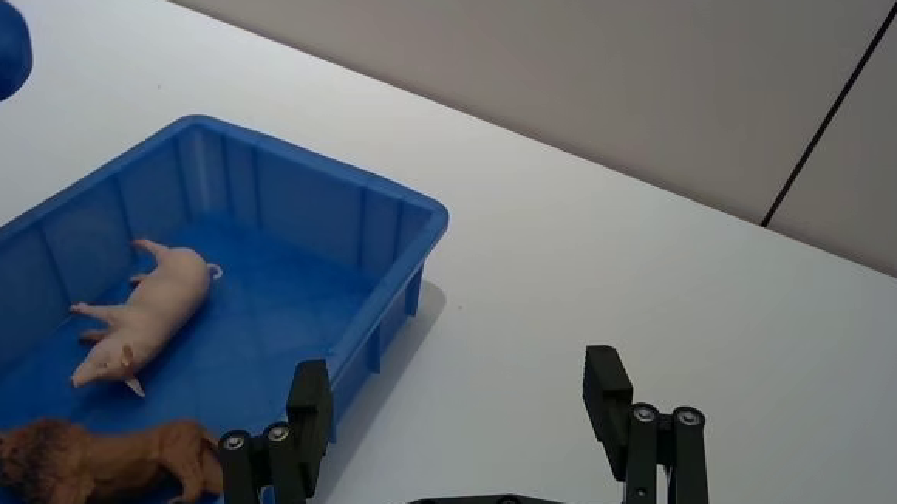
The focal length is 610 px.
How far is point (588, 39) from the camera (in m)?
0.482
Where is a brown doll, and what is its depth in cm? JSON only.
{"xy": [68, 473], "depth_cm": 24.1}
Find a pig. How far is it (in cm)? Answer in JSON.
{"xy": [166, 299], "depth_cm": 31.5}
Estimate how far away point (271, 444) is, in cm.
14.2
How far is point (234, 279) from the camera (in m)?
0.366
